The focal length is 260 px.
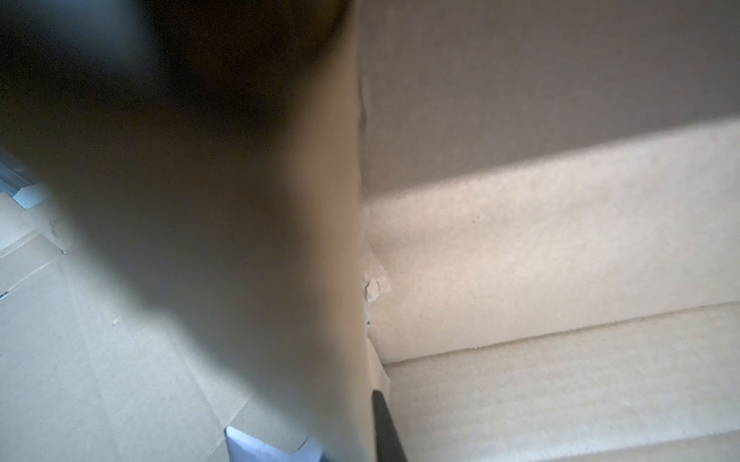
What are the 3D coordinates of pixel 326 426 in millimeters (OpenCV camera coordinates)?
(-17, 85, 136)

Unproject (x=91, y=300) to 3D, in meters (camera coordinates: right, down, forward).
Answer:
(-0.239, 0.039, 0.230)

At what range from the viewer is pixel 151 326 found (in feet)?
0.669

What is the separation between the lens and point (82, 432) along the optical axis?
169 millimetres

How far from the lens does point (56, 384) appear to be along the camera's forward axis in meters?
0.191

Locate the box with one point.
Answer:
(540, 260)

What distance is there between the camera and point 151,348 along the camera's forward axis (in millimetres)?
194

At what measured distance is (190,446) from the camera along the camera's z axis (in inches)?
6.04

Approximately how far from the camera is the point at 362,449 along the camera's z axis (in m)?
0.080

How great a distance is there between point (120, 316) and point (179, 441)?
0.122 meters

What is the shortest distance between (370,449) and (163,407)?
153mm

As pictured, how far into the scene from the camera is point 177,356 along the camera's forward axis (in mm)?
187

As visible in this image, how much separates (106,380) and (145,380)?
0.108 feet

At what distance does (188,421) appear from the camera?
0.530 feet

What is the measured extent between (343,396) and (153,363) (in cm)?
15.2

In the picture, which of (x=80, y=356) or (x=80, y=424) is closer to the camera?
(x=80, y=424)
